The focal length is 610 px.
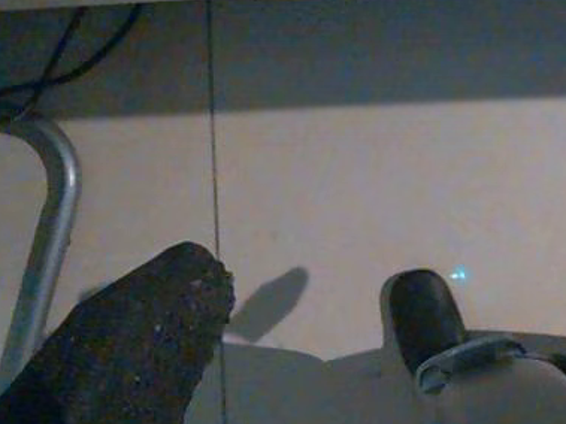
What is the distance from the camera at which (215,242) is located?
653 millimetres

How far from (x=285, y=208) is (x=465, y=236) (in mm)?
187

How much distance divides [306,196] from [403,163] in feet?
0.347

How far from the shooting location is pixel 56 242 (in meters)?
0.658

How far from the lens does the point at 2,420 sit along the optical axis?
2.55 inches

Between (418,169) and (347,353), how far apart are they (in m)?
0.204

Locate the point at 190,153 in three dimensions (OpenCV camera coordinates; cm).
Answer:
(-9.6, -6.1, 65.7)

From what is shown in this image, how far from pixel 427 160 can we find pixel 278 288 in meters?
0.204

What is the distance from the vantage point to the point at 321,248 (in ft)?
2.077

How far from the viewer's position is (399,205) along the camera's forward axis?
2.031 ft

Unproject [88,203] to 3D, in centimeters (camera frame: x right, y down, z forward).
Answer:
(-20.4, -0.8, 67.1)

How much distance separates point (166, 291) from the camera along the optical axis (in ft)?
0.280

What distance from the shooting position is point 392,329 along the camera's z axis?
621 mm

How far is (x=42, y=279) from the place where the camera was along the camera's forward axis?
0.656 meters

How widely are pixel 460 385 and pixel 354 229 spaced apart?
364 mm

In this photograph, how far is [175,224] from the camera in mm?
660

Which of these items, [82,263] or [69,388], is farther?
[82,263]

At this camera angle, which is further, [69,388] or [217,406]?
[217,406]

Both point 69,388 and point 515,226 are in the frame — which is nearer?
point 69,388

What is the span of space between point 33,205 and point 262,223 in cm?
24.3

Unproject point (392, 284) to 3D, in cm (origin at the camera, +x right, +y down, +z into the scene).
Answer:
(11.2, 7.5, 61.9)
